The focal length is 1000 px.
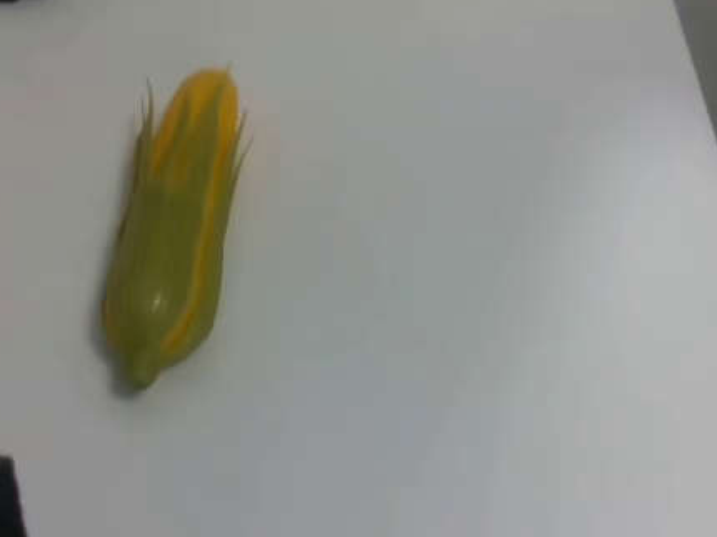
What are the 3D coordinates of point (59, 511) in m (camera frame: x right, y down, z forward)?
(-0.123, 0.100, 0.425)

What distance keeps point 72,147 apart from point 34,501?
8.01 inches

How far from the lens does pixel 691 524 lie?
432mm

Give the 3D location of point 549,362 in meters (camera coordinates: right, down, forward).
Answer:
(0.093, 0.046, 0.484)

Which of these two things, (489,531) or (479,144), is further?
(479,144)

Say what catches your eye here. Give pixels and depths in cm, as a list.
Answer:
- corn cob (174, 225): 46.7 cm

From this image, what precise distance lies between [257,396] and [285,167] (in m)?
0.146

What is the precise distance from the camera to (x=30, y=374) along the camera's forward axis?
0.463m

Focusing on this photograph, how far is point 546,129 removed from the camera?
587 mm

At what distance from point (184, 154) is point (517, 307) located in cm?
18.1

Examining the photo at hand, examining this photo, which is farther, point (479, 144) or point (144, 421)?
point (479, 144)

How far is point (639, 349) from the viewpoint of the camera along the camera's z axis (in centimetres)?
49.2

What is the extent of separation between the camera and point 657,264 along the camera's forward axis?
1.731 feet

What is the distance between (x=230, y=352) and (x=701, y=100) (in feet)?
1.098

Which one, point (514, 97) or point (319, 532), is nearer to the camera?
point (319, 532)

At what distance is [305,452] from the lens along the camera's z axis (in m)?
0.446

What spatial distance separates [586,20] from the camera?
654mm

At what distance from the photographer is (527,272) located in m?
0.519
